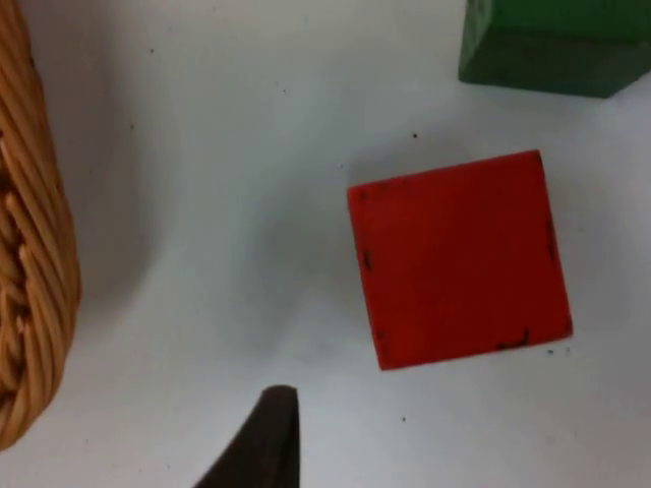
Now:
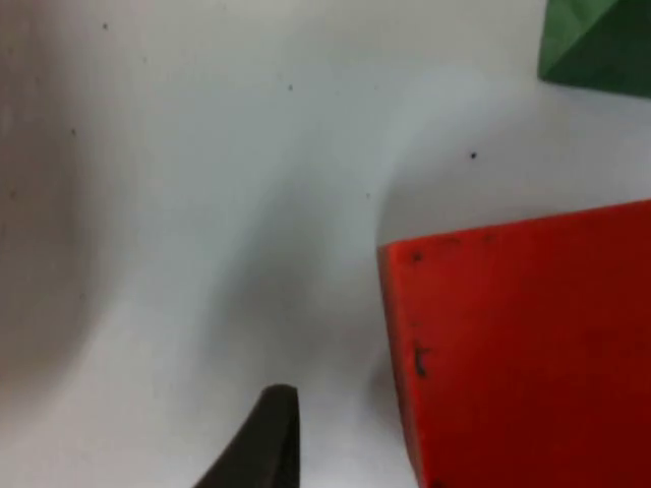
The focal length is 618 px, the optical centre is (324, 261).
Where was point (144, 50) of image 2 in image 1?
[180, 67]
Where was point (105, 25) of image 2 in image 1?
[152, 50]
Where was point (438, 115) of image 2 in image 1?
[389, 107]
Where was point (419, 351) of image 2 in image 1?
[366, 253]
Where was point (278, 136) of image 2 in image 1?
[276, 126]
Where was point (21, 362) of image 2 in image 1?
[101, 290]
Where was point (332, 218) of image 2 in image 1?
[316, 182]
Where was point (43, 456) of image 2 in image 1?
[118, 355]
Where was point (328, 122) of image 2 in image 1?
[311, 115]
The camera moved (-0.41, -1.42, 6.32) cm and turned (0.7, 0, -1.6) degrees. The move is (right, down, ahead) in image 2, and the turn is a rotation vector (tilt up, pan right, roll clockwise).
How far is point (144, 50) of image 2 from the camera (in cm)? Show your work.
Match in image 1: (180, 67)
Lens distortion: small
Without the rotation = (180, 67) rotated by (-0.7, 0, 1.6) degrees = (186, 71)
Shift in x = 186 - 144 = 42 px
Pixels from centre = 186 - 324 = -138 px
Depth = (focal length * move right - pixels from centre * move ahead) / shift = (618 * (-0.41) - (-138) * 6.32) / 42 = (-253.38 - (-872.16)) / 42 = 618.78 / 42 = 14.7 cm
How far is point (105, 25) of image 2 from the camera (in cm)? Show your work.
Match in image 1: (152, 50)
Lens distortion: small
Without the rotation = (152, 50) rotated by (-0.7, 0, 1.6) degrees = (159, 54)
Shift in x = 159 - 105 = 54 px
Pixels from centre = 159 - 324 = -165 px
Depth = (focal length * move right - pixels from centre * move ahead) / shift = (618 * (-0.41) - (-165) * 6.32) / 54 = (-253.38 - (-1042.8)) / 54 = 789.42 / 54 = 14.6 cm
